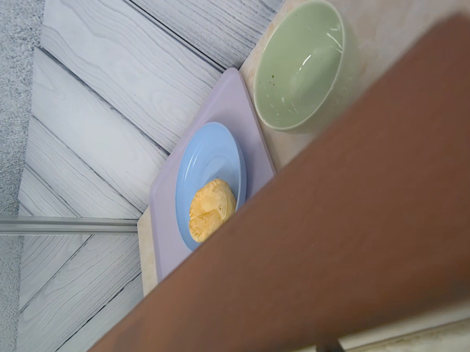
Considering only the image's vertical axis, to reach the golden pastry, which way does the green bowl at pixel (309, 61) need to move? down
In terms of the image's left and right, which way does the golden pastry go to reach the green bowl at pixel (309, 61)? right
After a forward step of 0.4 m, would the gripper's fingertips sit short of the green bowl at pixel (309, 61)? No.
